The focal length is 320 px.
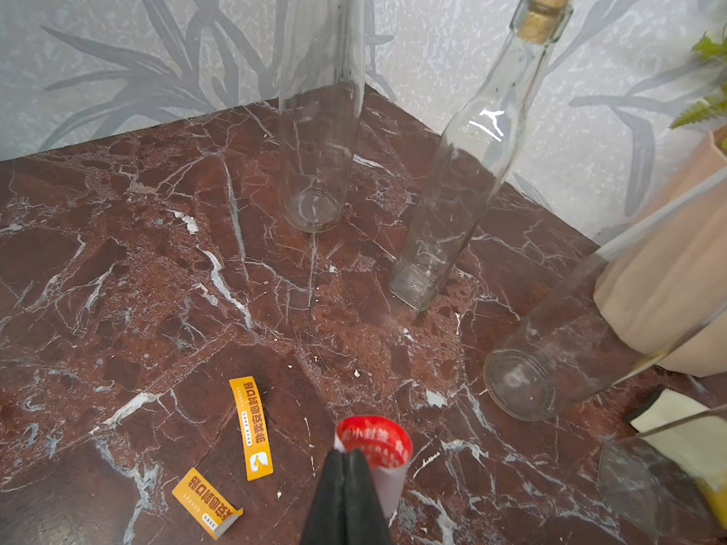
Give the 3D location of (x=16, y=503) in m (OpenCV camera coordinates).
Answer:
(-0.245, 0.152, 0.208)

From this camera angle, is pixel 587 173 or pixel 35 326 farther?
pixel 587 173

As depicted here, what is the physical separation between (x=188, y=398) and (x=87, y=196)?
29.4 centimetres

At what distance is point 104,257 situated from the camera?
1.106 ft

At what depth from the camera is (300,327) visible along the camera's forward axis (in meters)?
0.33

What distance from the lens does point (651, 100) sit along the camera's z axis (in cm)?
42.9

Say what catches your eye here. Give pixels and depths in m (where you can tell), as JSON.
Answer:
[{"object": "bottle", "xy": [321, 139]}, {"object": "table", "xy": [93, 238], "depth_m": 0.349}, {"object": "red label", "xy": [374, 439], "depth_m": 0.106}]

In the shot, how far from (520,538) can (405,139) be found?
1.772 feet

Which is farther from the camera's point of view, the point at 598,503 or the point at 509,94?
the point at 598,503

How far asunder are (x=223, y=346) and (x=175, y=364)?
4.4cm

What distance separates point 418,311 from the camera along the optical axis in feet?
1.22

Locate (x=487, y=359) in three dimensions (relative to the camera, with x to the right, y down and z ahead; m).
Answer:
(0.128, 0.085, 0.345)

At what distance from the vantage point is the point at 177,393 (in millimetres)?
271

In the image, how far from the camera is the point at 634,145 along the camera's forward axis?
1.498 ft

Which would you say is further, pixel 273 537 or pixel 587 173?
pixel 587 173

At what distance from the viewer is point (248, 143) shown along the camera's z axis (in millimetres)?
505

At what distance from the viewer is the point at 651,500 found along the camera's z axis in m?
0.30

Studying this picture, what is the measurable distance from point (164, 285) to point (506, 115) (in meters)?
0.34
